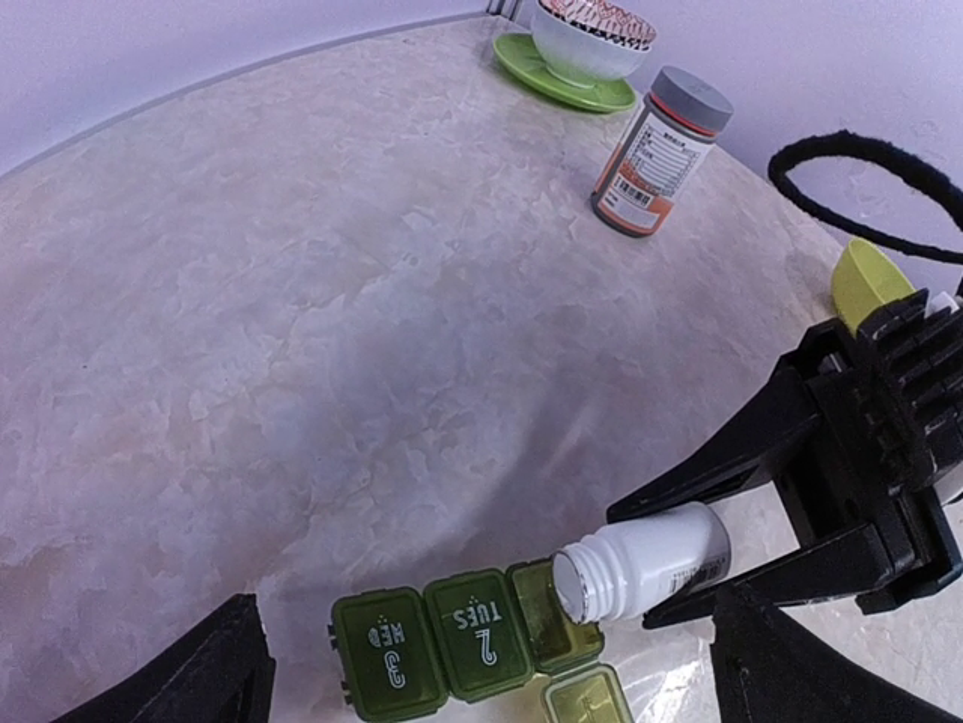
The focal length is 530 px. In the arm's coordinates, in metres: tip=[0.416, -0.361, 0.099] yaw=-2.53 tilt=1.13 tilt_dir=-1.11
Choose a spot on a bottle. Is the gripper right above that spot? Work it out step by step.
Bottle: pixel (613, 576)
Spot straight below the gripper: (427, 656)
Error right in the image ≈ 0.050 m
Error up in the image ≈ 0.021 m
Image right, in the arm's axes = (cos(yaw), sin(yaw)) = (cos(-2.53), sin(-2.53)) = (-0.819, -0.574)
Image up, in the arm's axes = (-sin(yaw), cos(yaw)) = (0.574, -0.819)
Move = error right · image right + error up · image up = 0.050 · (-0.819, -0.574) + 0.021 · (0.574, -0.819) = (-0.029, -0.046) m
Target = tip + move = (0.416, -0.361) + (-0.029, -0.046) = (0.387, -0.407) m
Distance to move = √((-0.029)² + (-0.046)²) = 0.054 m
Lined up (within 0.02 m)? 0.054 ≥ 0.02, so no
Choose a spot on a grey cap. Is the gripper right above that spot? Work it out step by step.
Grey cap: pixel (683, 94)
Spot straight below the gripper: (427, 656)
Error right in the image ≈ 0.115 m
Error up in the image ≈ 0.262 m
Image right, in the arm's axes = (cos(yaw), sin(yaw)) = (cos(-2.53), sin(-2.53)) = (-0.819, -0.574)
Image up, in the arm's axes = (-sin(yaw), cos(yaw)) = (0.574, -0.819)
Move = error right · image right + error up · image up = 0.115 · (-0.819, -0.574) + 0.262 · (0.574, -0.819) = (0.056, -0.281) m
Target = tip + move = (0.416, -0.361) + (0.056, -0.281) = (0.472, -0.642) m
Distance to move = √(0.056² + (-0.281)²) = 0.287 m
Lined up (within 0.02 m)? 0.287 ≥ 0.02, so no
